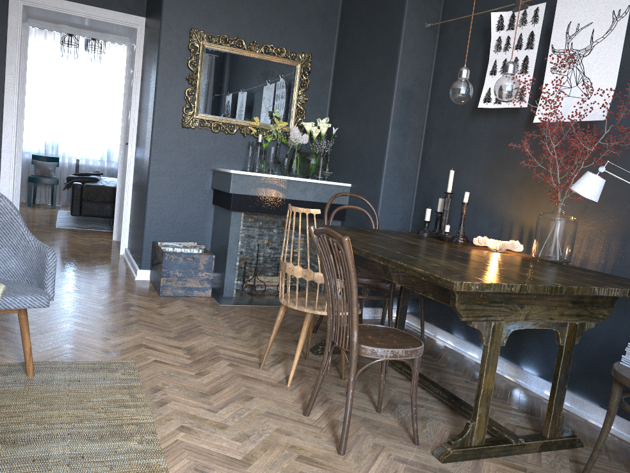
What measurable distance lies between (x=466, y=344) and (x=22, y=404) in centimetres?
252

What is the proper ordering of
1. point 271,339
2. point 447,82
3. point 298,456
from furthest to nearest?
1. point 447,82
2. point 271,339
3. point 298,456

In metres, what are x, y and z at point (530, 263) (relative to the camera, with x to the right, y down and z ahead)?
(0.98, 0.12, 2.59)

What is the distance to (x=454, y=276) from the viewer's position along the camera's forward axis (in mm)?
1911

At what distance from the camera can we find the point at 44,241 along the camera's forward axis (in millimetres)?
5827

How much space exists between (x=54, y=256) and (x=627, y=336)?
2.56m

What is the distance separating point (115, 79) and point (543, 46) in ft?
26.4

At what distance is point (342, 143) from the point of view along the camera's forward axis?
188 inches

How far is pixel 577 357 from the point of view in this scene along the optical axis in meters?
2.85

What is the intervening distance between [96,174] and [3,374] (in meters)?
5.66

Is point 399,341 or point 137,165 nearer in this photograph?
point 399,341

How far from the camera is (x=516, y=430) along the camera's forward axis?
250 centimetres

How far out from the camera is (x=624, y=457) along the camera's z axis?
7.71 ft

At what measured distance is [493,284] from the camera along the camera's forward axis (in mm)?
1868

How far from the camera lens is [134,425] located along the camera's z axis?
82.8 inches

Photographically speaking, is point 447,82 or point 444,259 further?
point 447,82

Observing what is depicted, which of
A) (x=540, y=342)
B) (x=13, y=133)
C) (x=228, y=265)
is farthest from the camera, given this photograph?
(x=13, y=133)

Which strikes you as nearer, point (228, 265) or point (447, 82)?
point (447, 82)

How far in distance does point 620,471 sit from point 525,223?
1.42m

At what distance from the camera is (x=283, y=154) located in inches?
195

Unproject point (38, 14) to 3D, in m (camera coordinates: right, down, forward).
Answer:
(-2.70, -2.16, 5.58)

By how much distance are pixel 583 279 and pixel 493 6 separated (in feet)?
6.90

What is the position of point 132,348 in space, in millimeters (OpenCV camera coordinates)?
(-956, 584, 2953)
